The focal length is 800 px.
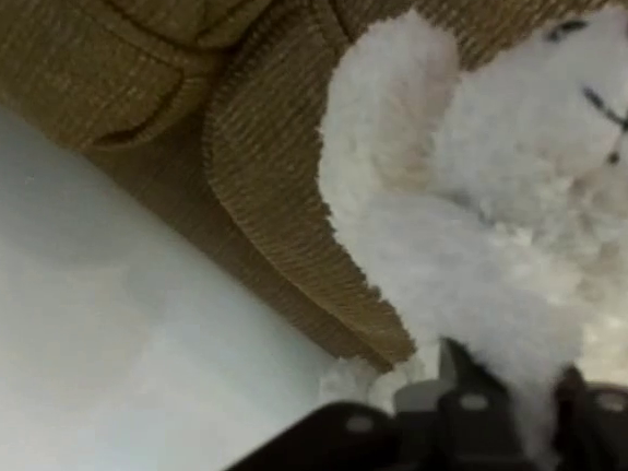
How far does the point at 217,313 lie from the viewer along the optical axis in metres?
0.42

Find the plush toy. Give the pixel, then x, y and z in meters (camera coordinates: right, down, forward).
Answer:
(580,205), at (0.047, -0.005, 0.140)

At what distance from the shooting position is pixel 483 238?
5.87 inches

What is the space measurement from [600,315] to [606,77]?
1.83 inches

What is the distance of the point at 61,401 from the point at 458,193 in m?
0.28

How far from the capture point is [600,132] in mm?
134

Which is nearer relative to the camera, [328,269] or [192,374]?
[328,269]

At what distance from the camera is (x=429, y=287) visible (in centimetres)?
15.4

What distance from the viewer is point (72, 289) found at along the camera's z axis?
15.28 inches

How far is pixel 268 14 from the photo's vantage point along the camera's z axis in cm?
27.4

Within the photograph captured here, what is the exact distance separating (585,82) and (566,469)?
6.4 centimetres

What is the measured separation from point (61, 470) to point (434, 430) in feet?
0.96

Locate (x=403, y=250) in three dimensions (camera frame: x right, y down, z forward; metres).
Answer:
(0.018, 0.003, 0.157)

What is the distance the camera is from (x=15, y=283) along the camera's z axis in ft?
1.24

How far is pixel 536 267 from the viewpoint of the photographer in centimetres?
14.7

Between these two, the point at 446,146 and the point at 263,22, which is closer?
the point at 446,146

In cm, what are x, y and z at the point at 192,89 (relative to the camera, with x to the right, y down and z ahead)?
(-4.3, -5.2, 29.5)

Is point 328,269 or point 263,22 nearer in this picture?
point 263,22
